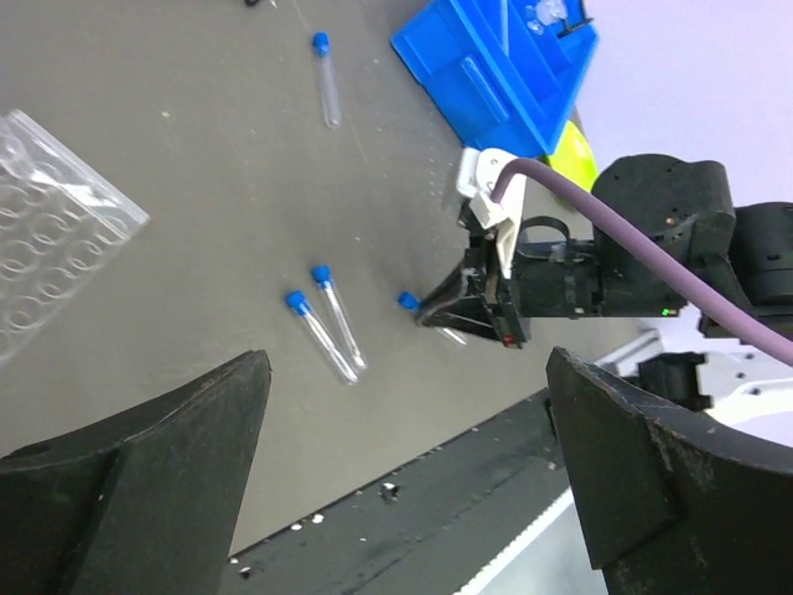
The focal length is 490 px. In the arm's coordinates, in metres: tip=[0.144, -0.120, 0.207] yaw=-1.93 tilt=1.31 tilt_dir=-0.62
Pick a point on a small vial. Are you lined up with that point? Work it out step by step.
Small vial: at (328, 92)
Where the gripper would land if it went straight down: (184, 410)
Gap right in the picture ≈ 0.081 m
Gap up in the picture ≈ 0.278 m
Picture right, in the arm's axes = (cos(yaw), sin(yaw)) = (cos(-1.93), sin(-1.93)) = (-0.352, -0.936)
Picture up, in the arm's axes = (-sin(yaw), cos(yaw)) = (0.936, -0.352)
Move = gap right * picture right + gap up * picture up = 0.081 * (-0.352, -0.936) + 0.278 * (0.936, -0.352) = (0.232, -0.174) m
Target = tip + move = (0.144, -0.120) + (0.232, -0.174) = (0.376, -0.294) m
Length of the move = sqrt(0.232^2 + (-0.174)^2) = 0.290 m
Lined up (within 0.02 m)? 0.290 >= 0.02, so no
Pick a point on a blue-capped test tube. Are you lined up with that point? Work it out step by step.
Blue-capped test tube: at (295, 300)
Where the gripper would land if it went straight down: (184, 410)
Gap right in the picture ≈ 0.063 m
Gap up in the picture ≈ 0.081 m
Picture right, in the arm's axes = (cos(yaw), sin(yaw)) = (cos(-1.93), sin(-1.93)) = (-0.352, -0.936)
Picture up, in the arm's axes = (-sin(yaw), cos(yaw)) = (0.936, -0.352)
Move = gap right * picture right + gap up * picture up = 0.063 * (-0.352, -0.936) + 0.081 * (0.936, -0.352) = (0.054, -0.087) m
Target = tip + move = (0.144, -0.120) + (0.054, -0.087) = (0.198, -0.207) m
Length of the move = sqrt(0.054^2 + (-0.087)^2) = 0.102 m
Lined up (within 0.02 m)? 0.102 >= 0.02, so no
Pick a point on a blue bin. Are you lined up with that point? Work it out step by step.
Blue bin: at (511, 102)
Where the gripper would land if it went straight down: (184, 410)
Gap right in the picture ≈ 0.245 m
Gap up in the picture ≈ 0.313 m
Picture right, in the arm's axes = (cos(yaw), sin(yaw)) = (cos(-1.93), sin(-1.93)) = (-0.352, -0.936)
Picture up, in the arm's axes = (-sin(yaw), cos(yaw)) = (0.936, -0.352)
Move = gap right * picture right + gap up * picture up = 0.245 * (-0.352, -0.936) + 0.313 * (0.936, -0.352) = (0.207, -0.339) m
Target = tip + move = (0.144, -0.120) + (0.207, -0.339) = (0.351, -0.459) m
Length of the move = sqrt(0.207^2 + (-0.339)^2) = 0.397 m
Lined up (within 0.02 m)? 0.397 >= 0.02, so no
